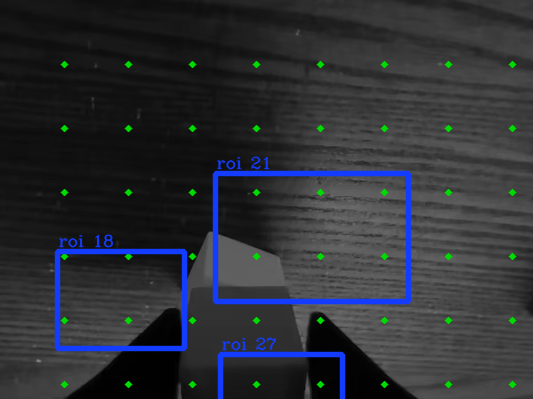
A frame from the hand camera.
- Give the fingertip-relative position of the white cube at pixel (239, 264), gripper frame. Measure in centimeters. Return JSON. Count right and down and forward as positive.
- {"right_cm": -0.2, "down_cm": -0.9, "forward_cm": 1.9}
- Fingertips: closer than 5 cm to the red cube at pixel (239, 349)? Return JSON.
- {"estimate": true}
